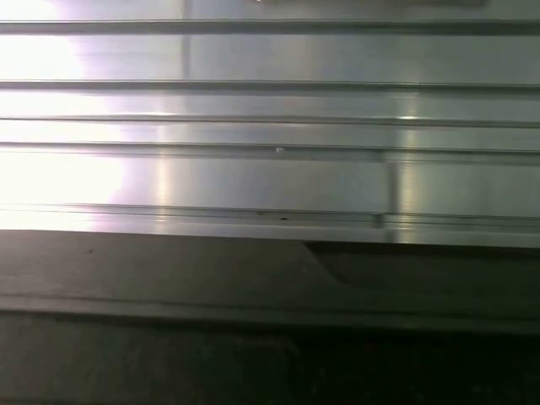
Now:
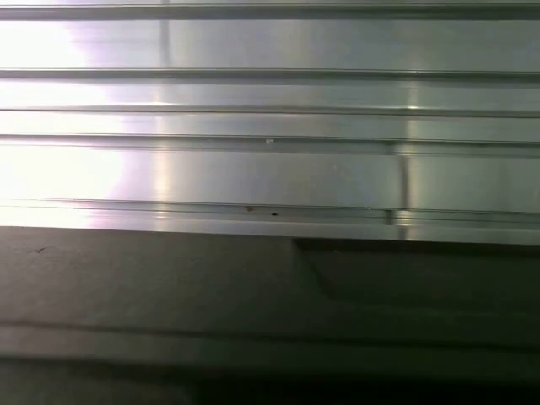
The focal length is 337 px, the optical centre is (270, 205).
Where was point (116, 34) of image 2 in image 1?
[119, 47]
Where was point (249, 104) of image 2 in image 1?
[251, 114]
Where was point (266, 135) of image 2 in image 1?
[268, 144]
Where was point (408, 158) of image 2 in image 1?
[407, 164]
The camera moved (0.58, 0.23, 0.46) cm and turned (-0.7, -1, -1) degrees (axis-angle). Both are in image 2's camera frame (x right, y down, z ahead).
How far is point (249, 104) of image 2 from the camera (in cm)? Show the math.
In image 1: (251, 114)
Lens distortion: small
Corrected for the turn = (251, 114) rotated by (0.7, 1, 1) degrees = (258, 109)
Shift in x = 258 − 249 = 9 px, too small to triangulate
Estimated depth ≈ 20.6 cm
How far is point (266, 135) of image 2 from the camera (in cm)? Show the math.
In image 1: (268, 144)
Lens distortion: small
Corrected for the turn = (268, 144) rotated by (0.7, 1, 1) degrees = (275, 140)
Shift in x = 275 − 266 = 9 px, too small to triangulate
Estimated depth ≈ 21.3 cm
